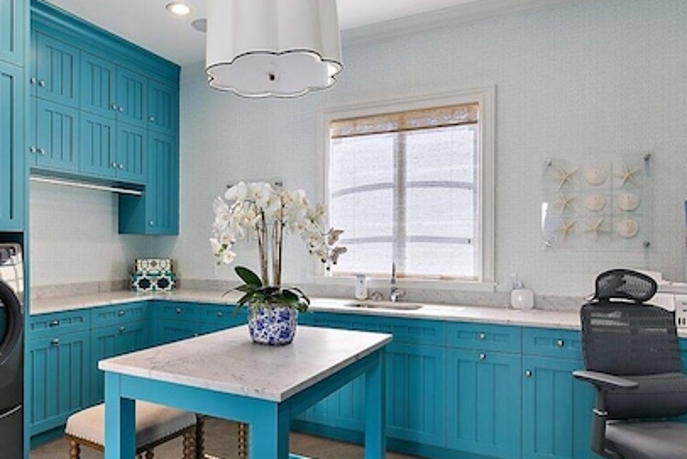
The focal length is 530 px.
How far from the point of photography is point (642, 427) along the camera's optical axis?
94.9 inches

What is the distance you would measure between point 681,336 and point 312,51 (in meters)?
2.30

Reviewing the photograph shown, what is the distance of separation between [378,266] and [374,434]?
1.83 metres

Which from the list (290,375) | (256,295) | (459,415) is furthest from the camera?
(459,415)

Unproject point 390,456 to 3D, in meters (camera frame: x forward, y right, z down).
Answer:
(3.37, 0.29, 1.45)

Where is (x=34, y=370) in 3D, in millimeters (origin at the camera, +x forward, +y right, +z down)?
(3119, -1955, 888)

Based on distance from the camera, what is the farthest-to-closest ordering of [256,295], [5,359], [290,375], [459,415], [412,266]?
[412,266]
[459,415]
[5,359]
[256,295]
[290,375]

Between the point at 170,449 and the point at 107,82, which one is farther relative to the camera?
the point at 107,82

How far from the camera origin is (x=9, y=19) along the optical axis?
9.48ft

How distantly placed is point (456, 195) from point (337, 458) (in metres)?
1.97

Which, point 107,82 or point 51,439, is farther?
point 107,82

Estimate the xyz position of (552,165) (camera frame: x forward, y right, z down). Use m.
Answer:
(3.63, 1.33, -0.41)

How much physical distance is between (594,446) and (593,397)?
2.04 feet

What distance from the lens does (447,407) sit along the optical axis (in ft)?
10.7

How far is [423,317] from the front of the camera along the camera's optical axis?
3.28 metres

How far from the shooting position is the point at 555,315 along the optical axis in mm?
3295

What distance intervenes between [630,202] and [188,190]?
343cm

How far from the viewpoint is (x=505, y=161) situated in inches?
148

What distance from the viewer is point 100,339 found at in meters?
3.62

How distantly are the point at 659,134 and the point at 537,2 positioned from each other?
1115 millimetres

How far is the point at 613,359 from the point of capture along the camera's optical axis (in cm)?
259

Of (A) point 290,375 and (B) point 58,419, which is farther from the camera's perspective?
(B) point 58,419

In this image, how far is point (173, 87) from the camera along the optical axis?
15.6 ft
